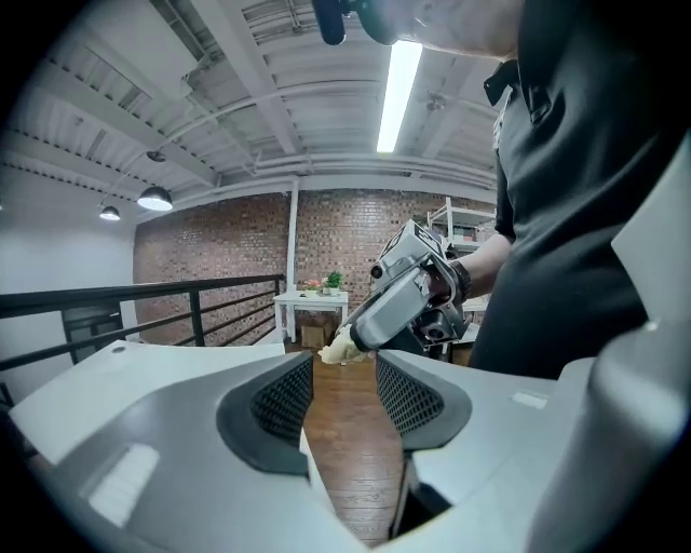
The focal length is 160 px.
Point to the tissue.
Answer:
(336, 349)

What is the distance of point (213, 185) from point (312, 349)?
365.4 cm

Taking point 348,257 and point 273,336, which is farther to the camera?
point 348,257

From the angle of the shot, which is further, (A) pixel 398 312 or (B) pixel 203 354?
(B) pixel 203 354

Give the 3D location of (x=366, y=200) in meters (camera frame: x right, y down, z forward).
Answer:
(0.350, -1.166, 2.534)

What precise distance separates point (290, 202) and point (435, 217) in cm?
236.7

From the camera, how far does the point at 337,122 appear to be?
1719 mm

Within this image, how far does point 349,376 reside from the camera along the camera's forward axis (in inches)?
58.86

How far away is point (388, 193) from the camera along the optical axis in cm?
250.8

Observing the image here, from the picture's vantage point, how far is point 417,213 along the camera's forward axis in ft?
8.155

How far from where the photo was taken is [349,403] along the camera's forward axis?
1.122 meters

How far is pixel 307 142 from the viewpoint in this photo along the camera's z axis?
2.082 meters

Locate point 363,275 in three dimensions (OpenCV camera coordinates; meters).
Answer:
(0.282, 0.070, 2.522)

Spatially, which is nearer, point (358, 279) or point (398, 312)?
point (398, 312)

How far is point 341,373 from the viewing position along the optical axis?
1.549 m

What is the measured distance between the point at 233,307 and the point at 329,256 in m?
2.069

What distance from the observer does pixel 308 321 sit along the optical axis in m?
2.556

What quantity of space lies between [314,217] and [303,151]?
111.1 centimetres
